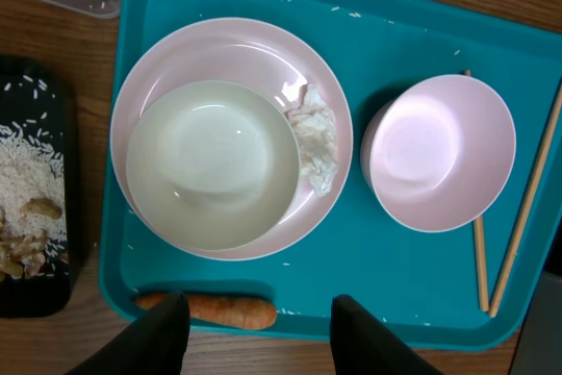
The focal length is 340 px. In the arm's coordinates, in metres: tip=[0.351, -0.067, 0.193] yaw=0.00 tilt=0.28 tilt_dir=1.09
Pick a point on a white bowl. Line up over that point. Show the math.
White bowl: pixel (212, 156)
Where the gripper would land: (228, 181)
Error right in the image ≈ -0.013 m
Error up in the image ≈ 0.021 m
Image right, in the arm's axes = (cos(yaw), sin(yaw)) = (cos(0.00), sin(0.00)) = (1.000, 0.000)
Image up, in the arm's axes = (-sin(yaw), cos(yaw)) = (0.000, 1.000)
Move = error right × image right + error up × image up = -0.013 × (1.000, 0.000) + 0.021 × (0.000, 1.000) = (-0.013, 0.021) m
Goal = tip + move = (0.351, -0.067) + (-0.013, 0.021) = (0.338, -0.046) m
Distance to move = √((-0.013)² + 0.021²) = 0.025 m
Already lined up (within 0.02 m)? 0.025 ≥ 0.02, so no
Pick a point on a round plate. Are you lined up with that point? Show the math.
Round plate: pixel (237, 50)
Where the gripper would land: (228, 181)
Error right in the image ≈ 0.007 m
Error up in the image ≈ 0.102 m
Image right, in the arm's axes = (cos(yaw), sin(yaw)) = (cos(0.00), sin(0.00)) = (1.000, 0.000)
Image up, in the arm's axes = (-sin(yaw), cos(yaw)) = (0.000, 1.000)
Move = error right × image right + error up × image up = 0.007 × (1.000, 0.000) + 0.102 × (0.000, 1.000) = (0.007, 0.102) m
Goal = tip + move = (0.351, -0.067) + (0.007, 0.102) = (0.358, 0.035) m
Distance to move = √(0.007² + 0.102²) = 0.102 m
Lined up (within 0.02 m)? 0.102 ≥ 0.02, so no
